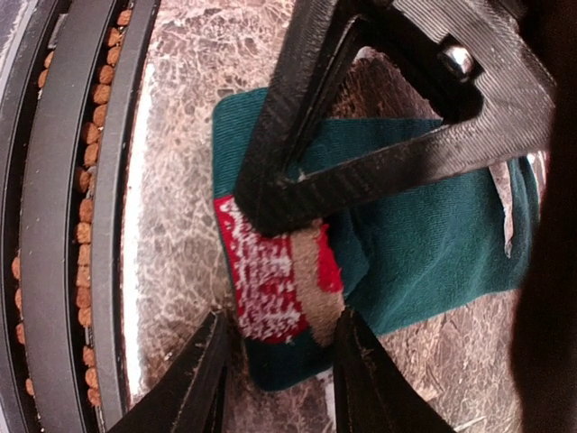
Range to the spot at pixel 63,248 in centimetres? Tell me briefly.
Approximately 8.7 centimetres.

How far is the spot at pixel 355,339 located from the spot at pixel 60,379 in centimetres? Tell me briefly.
Around 10.5 centimetres, point to point.

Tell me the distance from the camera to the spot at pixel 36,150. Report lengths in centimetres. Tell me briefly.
8.5 centimetres.

